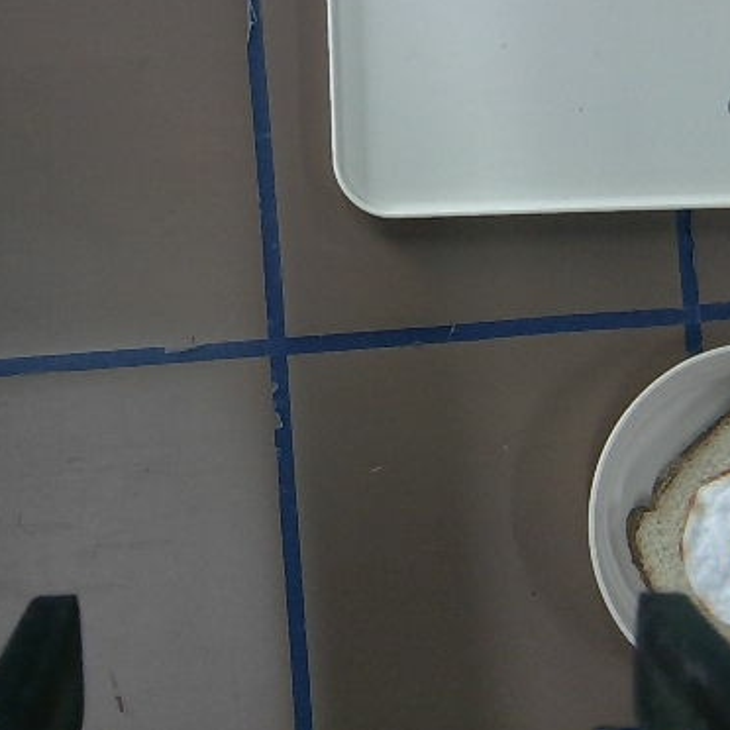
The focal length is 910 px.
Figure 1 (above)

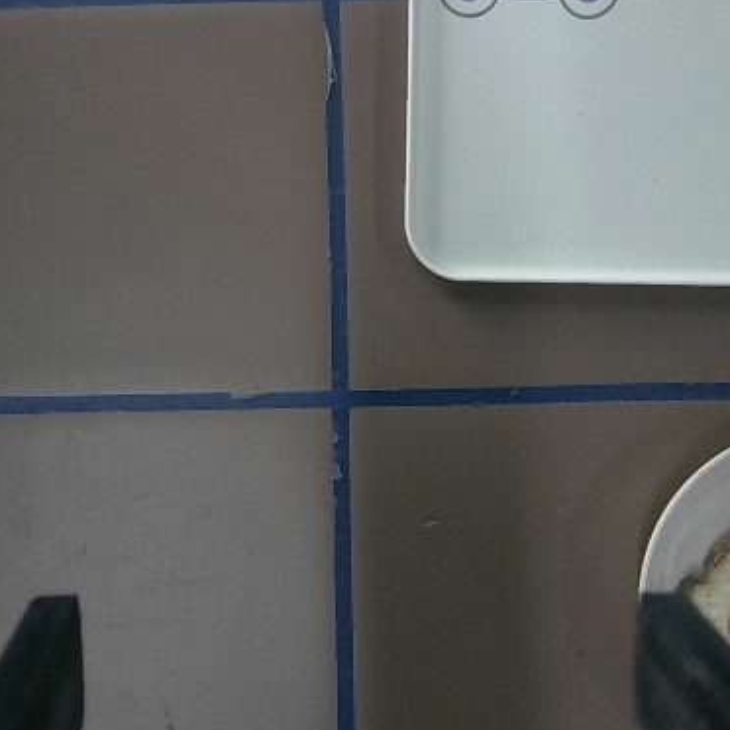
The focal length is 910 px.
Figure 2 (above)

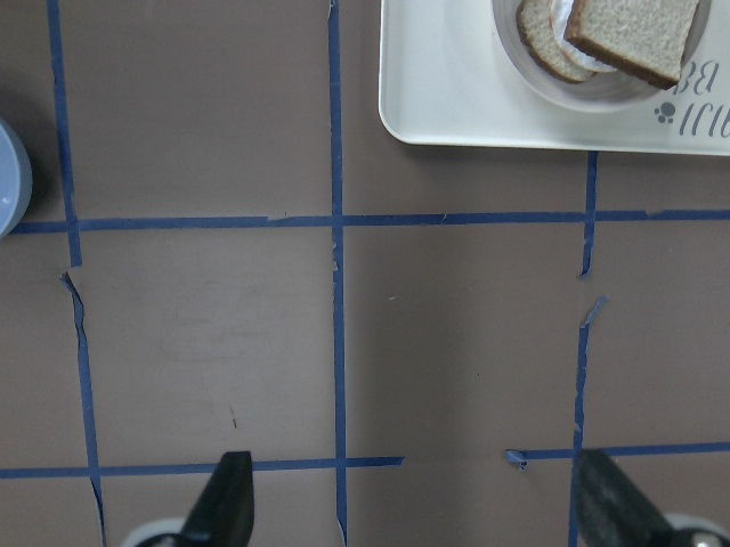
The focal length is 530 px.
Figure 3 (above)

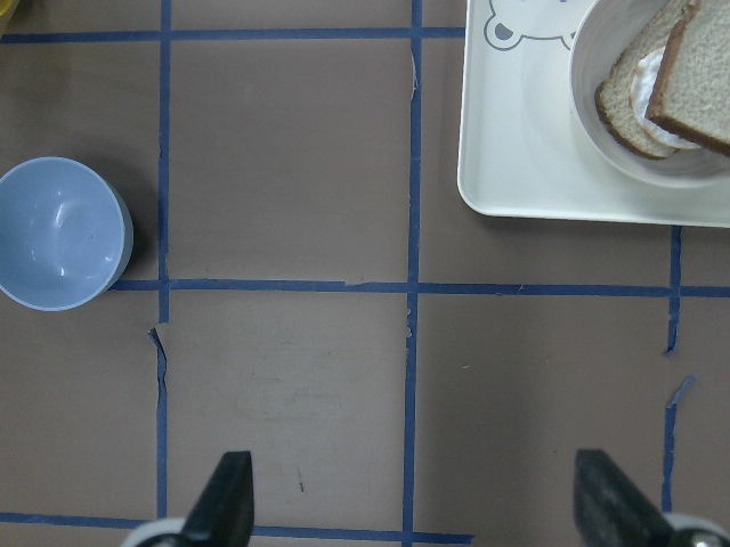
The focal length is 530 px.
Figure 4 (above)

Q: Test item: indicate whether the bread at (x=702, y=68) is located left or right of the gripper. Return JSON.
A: {"estimate": "right"}
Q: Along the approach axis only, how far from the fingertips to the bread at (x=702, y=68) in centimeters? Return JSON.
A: {"estimate_cm": 30.2}
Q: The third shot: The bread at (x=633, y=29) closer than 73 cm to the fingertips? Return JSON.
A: {"estimate": true}
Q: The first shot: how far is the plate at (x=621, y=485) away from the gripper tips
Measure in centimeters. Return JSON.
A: {"estimate_cm": 40.0}
